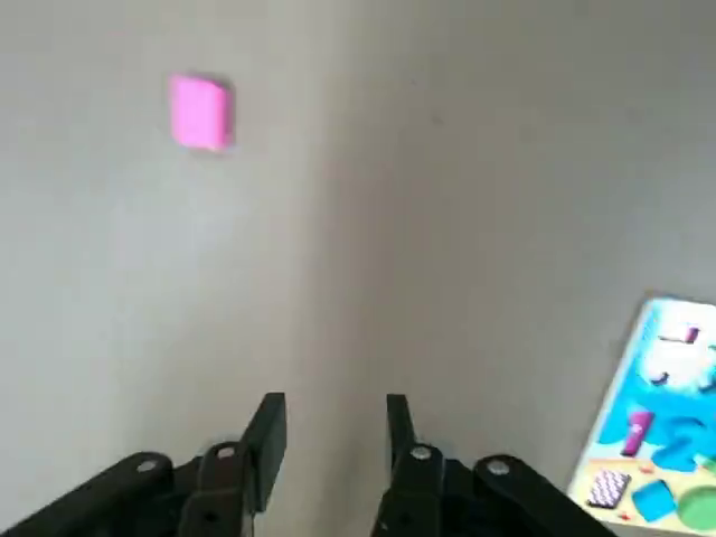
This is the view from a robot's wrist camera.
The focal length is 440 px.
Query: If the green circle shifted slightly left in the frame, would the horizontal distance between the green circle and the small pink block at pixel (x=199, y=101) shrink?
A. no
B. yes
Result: B
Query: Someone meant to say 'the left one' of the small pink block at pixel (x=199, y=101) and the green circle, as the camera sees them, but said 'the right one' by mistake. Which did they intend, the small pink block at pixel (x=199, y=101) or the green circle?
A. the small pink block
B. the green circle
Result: A
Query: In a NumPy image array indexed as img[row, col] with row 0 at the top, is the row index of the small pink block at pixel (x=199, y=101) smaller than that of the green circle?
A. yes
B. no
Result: A
